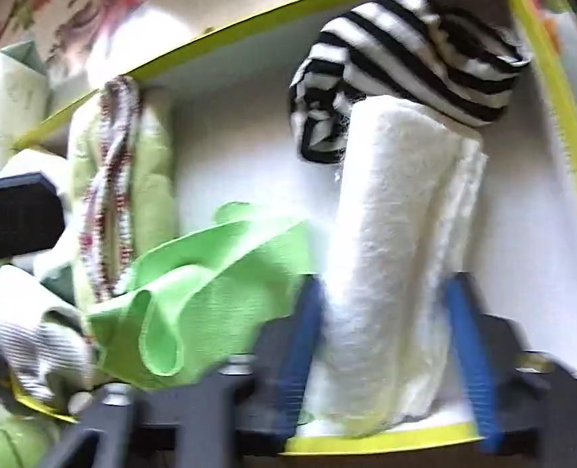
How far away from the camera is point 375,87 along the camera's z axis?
12.1 centimetres

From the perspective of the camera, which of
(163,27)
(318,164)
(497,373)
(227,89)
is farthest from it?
(163,27)

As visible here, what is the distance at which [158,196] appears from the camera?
167 millimetres

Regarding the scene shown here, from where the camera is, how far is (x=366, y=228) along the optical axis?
0.11 metres

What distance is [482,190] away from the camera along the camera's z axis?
0.425 ft

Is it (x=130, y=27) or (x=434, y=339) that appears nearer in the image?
(x=434, y=339)

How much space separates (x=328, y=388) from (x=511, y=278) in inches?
2.71

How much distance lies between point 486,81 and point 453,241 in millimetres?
55

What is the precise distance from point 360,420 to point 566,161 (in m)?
0.10

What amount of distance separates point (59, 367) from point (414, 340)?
0.500 feet

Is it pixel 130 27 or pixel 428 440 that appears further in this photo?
pixel 130 27

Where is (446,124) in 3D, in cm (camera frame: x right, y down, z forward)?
(4.8, -3.4, 11.7)

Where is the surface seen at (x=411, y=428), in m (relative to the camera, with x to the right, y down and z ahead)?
(0.035, 0.062, 0.114)

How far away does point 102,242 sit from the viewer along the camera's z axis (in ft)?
0.49

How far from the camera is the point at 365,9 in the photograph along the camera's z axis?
11.8cm

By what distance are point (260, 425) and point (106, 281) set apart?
99 millimetres

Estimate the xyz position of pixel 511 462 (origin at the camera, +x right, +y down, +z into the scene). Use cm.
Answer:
(7.5, 8.9, 11.9)

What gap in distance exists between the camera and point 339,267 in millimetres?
115

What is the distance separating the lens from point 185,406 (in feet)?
0.26

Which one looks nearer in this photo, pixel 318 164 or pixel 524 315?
pixel 524 315

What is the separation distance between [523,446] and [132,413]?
0.08 m

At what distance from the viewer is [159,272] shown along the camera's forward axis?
15.4cm

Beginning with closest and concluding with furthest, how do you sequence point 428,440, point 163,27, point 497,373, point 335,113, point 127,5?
point 497,373 → point 428,440 → point 335,113 → point 163,27 → point 127,5
